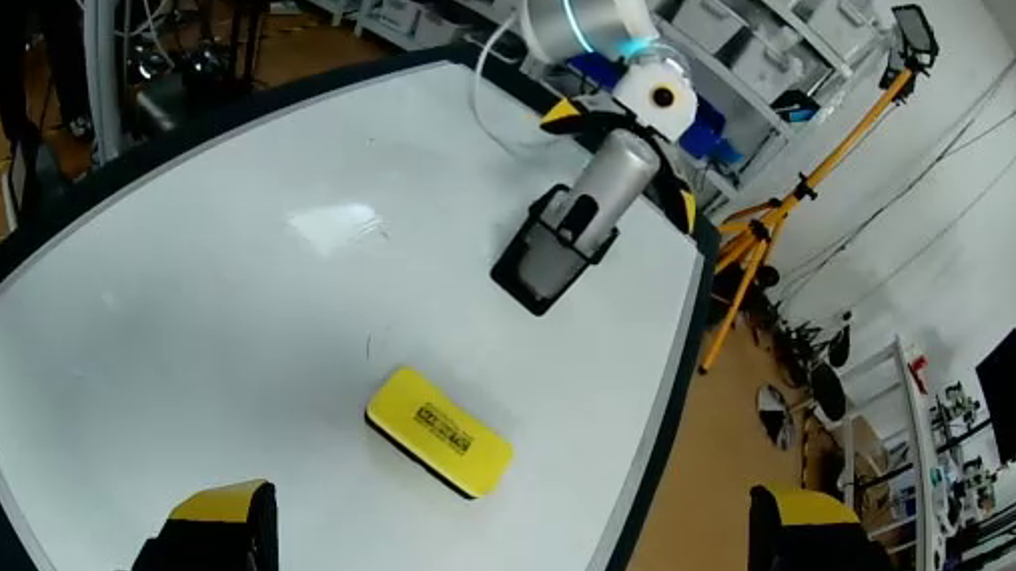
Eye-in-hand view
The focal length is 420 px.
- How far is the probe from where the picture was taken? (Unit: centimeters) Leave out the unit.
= 37.5
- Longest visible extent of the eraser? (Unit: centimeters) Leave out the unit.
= 11.1
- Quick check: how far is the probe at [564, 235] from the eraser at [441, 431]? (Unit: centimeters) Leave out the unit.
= 20.0
